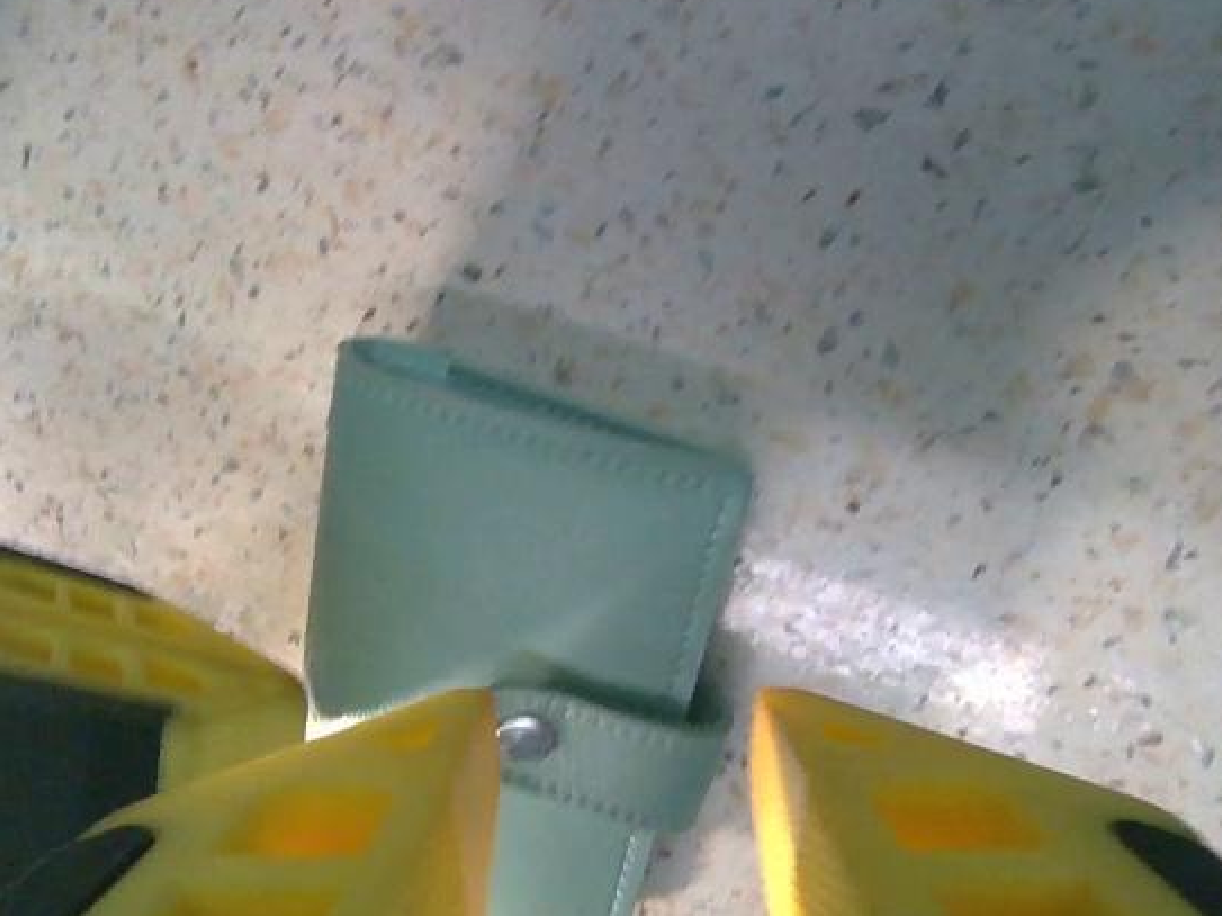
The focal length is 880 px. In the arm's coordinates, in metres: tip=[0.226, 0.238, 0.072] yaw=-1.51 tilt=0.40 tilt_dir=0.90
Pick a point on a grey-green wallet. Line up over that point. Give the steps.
Grey-green wallet: pixel (529, 545)
Where the gripper would land: (720, 561)
Gap right in the picture ≈ -0.031 m
Gap up in the picture ≈ 0.001 m
Picture right, in the arm's axes = (cos(yaw), sin(yaw)) = (cos(-1.51), sin(-1.51)) = (0.061, -0.998)
Picture up, in the arm's axes = (-sin(yaw), cos(yaw)) = (0.998, 0.061)
Move = gap right · picture right + gap up · picture up = -0.031 · (0.061, -0.998) + 0.001 · (0.998, 0.061) = (-0.001, 0.031) m
Goal = tip + move = (0.226, 0.238) + (-0.001, 0.031) = (0.225, 0.269) m
Distance to move = √((-0.001)² + 0.031²) = 0.031 m
Lined up before the move (within 0.02 m)? 0.031 ≥ 0.02, so no
